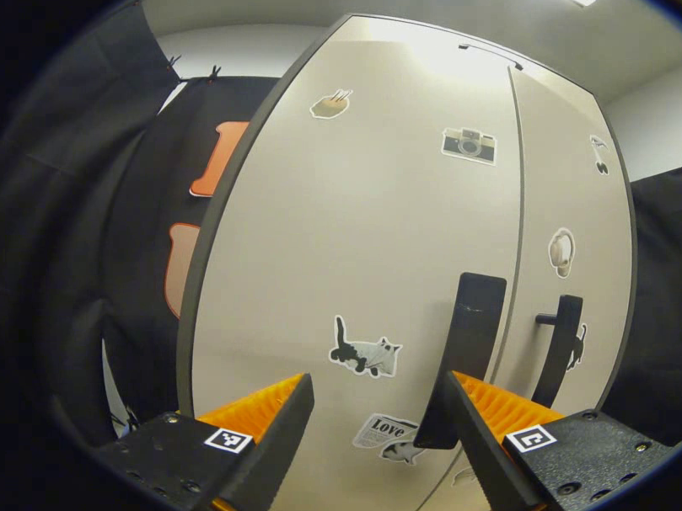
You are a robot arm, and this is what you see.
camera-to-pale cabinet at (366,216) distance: 8.5 inches
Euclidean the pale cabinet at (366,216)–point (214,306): 6.2 inches
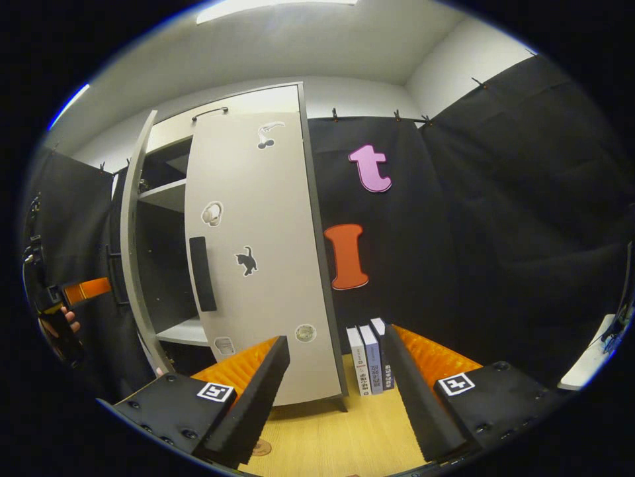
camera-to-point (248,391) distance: 2.8 inches
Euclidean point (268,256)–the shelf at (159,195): 17.0 inches
